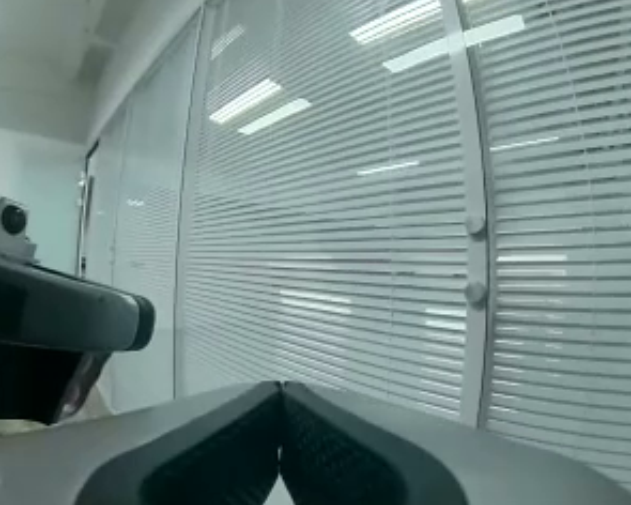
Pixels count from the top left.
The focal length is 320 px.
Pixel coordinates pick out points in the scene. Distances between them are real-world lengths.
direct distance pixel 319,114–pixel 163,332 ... 1028 millimetres
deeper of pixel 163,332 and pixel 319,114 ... pixel 163,332
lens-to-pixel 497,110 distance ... 445 millimetres
